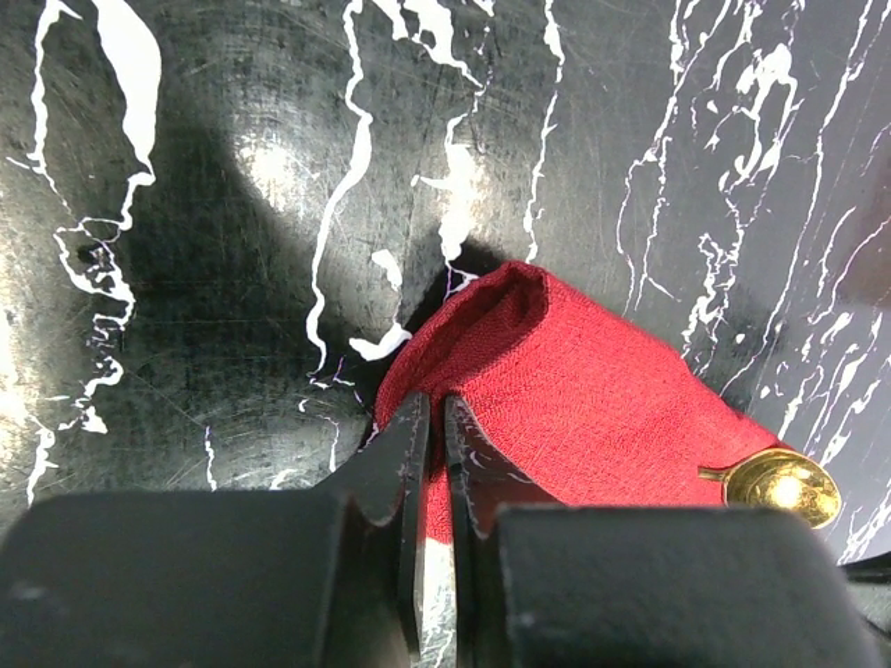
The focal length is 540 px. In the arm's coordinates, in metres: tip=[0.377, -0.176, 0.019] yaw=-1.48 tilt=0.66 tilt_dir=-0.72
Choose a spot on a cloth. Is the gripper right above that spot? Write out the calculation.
Cloth: at (595, 407)
Going straight down, the gripper lands at: (440, 409)
Error right in the image ≈ 0.066 m
Error up in the image ≈ -0.022 m
Image right, in the arm's axes = (cos(yaw), sin(yaw)) = (cos(-1.48), sin(-1.48)) = (0.091, -0.996)
Image up, in the arm's axes = (-sin(yaw), cos(yaw)) = (0.996, 0.091)
Move = error right * image right + error up * image up = 0.066 * (0.091, -0.996) + (-0.022) * (0.996, 0.091) = (-0.016, -0.068) m
Goal = tip + move = (0.377, -0.176) + (-0.016, -0.068) = (0.361, -0.244) m
Distance to move = sqrt((-0.016)^2 + (-0.068)^2) = 0.070 m
Lined up (within 0.02 m)? 0.070 >= 0.02, so no
